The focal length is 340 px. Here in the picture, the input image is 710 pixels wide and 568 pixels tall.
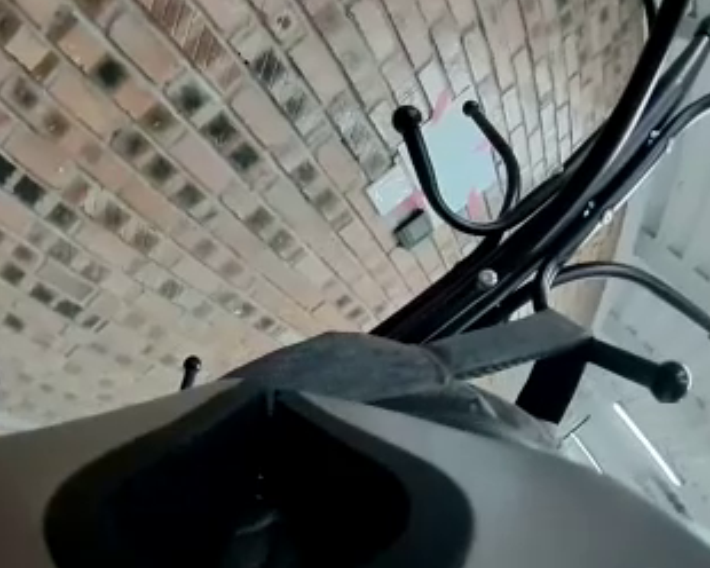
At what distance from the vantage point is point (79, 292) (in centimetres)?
54.0

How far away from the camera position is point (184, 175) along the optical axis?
49.3cm

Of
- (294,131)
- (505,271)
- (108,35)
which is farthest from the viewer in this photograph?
(294,131)

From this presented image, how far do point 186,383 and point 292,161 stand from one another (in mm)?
400

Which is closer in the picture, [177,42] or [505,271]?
[505,271]

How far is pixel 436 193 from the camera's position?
0.242m

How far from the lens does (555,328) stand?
192 millimetres

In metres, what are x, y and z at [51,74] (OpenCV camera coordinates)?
(-0.399, -0.271, 0.291)

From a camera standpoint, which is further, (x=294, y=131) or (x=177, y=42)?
(x=294, y=131)

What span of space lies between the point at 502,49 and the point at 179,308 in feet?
2.882

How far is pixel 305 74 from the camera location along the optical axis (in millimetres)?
473

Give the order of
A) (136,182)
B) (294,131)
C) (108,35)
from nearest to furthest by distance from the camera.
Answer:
(108,35) < (136,182) < (294,131)

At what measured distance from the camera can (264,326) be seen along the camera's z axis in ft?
2.761

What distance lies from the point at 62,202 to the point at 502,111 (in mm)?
911

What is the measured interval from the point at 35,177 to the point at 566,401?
0.672m

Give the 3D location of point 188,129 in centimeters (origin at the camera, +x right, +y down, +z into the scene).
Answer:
(-24.7, -23.2, 44.5)

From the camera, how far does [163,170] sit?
470 millimetres

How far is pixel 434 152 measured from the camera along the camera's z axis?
0.710 m

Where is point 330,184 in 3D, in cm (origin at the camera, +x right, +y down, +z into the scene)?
(-4.2, -18.9, 64.2)

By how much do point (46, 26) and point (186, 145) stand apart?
270 mm

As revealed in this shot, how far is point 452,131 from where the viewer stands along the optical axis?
695mm

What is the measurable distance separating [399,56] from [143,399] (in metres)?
1.043
